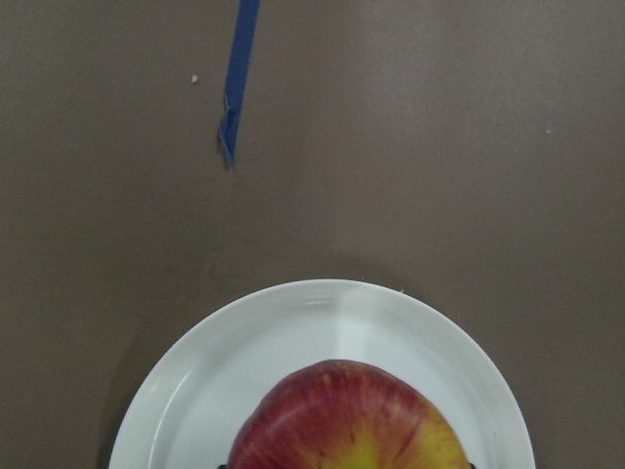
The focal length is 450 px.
deeper object, the spot at pixel x=341, y=383 vs the spot at pixel x=457, y=257:
The spot at pixel x=457, y=257
the spot at pixel x=402, y=91 camera depth:
23.3 cm
spatial distance the spot at pixel x=402, y=91 to the spot at pixel x=341, y=383:
15.2 cm
lens-to-spot at pixel x=318, y=149 distance:
22.7 cm
